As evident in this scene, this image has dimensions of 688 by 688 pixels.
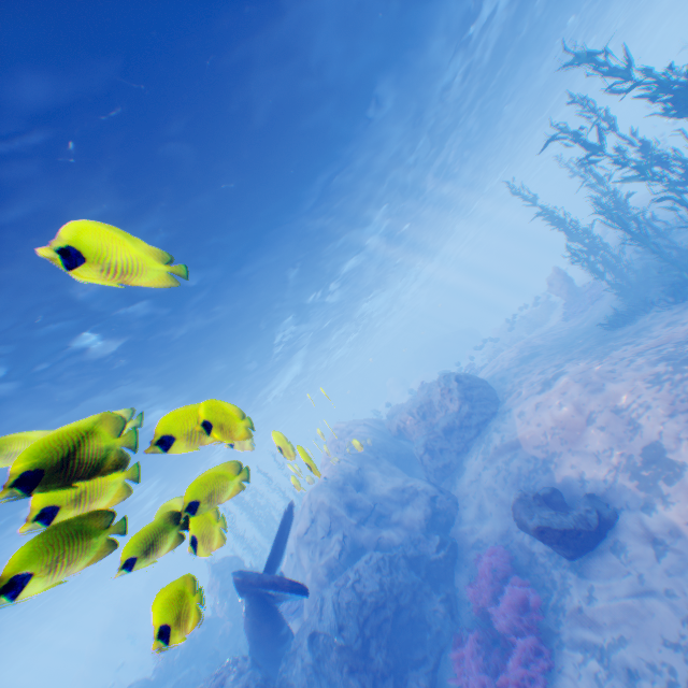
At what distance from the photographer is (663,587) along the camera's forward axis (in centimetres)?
641

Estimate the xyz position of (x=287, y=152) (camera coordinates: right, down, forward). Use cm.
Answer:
(-189, -643, 1153)

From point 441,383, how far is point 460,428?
2.22 metres

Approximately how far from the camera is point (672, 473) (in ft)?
23.8

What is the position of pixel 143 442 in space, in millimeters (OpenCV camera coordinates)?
(-12221, 5996, 20969)

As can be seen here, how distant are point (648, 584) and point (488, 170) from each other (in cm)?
3283

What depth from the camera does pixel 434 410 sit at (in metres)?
16.2

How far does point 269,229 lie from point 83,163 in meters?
7.12

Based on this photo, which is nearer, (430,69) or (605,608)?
(605,608)

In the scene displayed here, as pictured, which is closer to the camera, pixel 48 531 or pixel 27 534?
pixel 48 531

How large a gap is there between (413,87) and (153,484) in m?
32.8

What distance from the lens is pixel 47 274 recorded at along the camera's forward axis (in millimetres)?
8711

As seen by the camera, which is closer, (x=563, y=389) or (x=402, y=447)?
(x=563, y=389)

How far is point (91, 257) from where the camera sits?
186 cm

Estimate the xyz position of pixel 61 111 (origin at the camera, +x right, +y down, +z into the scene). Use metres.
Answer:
(-5.34, -4.41, 6.51)

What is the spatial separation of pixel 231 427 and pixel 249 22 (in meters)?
9.46

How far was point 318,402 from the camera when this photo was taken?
69875 millimetres

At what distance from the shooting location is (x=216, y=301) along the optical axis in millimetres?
15188

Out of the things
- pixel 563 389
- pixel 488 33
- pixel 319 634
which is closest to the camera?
pixel 319 634

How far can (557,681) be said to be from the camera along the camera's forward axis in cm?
712

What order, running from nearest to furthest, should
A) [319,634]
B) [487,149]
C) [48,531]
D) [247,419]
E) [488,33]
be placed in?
[48,531]
[247,419]
[319,634]
[488,33]
[487,149]

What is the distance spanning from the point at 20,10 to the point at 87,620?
92560 millimetres

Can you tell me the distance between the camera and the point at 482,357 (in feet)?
122
